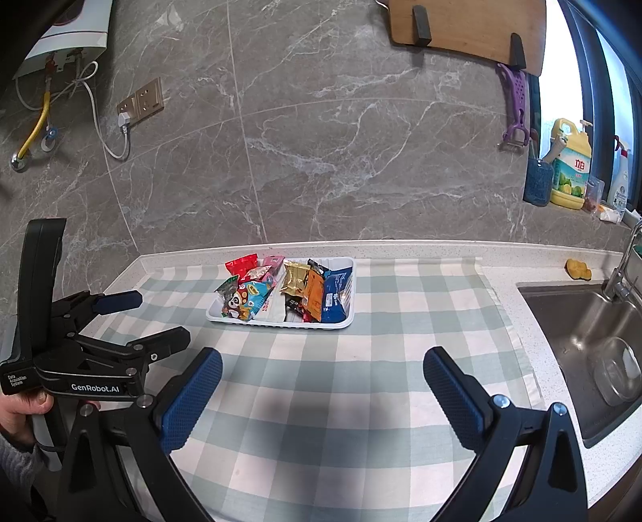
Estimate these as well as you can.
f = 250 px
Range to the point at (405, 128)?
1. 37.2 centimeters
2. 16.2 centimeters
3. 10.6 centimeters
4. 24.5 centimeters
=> 1
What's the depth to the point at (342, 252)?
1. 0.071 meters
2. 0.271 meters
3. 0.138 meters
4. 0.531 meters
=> 4
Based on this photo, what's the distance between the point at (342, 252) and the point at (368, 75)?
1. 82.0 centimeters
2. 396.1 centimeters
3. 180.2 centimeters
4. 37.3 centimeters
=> 4
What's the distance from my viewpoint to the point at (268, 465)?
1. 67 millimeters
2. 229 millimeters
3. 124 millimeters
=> 2
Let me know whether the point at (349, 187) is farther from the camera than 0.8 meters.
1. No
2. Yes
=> 1
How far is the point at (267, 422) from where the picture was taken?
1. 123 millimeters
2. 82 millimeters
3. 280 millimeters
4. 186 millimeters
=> 3
